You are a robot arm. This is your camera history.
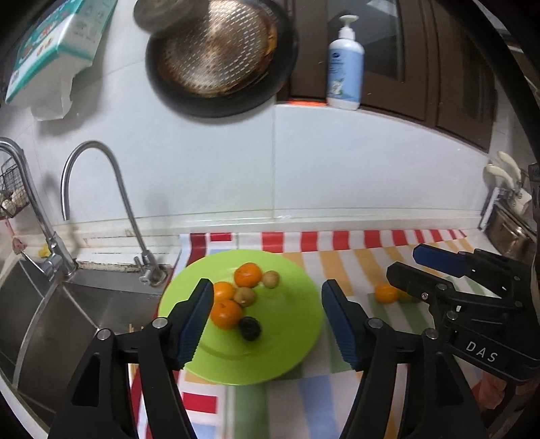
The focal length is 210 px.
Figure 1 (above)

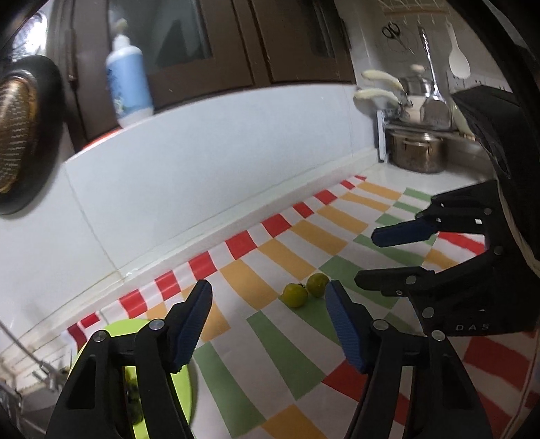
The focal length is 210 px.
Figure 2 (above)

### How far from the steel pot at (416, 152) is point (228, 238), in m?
0.530 metres

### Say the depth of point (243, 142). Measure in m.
0.340 metres

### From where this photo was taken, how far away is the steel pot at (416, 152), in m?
0.455 metres

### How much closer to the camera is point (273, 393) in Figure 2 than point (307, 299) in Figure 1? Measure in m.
0.124 metres

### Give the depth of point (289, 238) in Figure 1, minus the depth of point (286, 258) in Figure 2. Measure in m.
0.073 metres

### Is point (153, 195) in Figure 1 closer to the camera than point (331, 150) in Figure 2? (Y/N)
Y

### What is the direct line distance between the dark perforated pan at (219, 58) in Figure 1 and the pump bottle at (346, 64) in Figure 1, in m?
0.201 metres

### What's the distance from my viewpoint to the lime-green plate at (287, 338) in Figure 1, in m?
0.228 metres

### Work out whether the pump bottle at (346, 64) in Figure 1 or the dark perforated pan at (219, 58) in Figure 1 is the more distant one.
The pump bottle

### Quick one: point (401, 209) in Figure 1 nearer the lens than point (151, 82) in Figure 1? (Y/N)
N

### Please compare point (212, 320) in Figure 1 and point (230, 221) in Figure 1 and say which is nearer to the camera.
Point (212, 320) in Figure 1

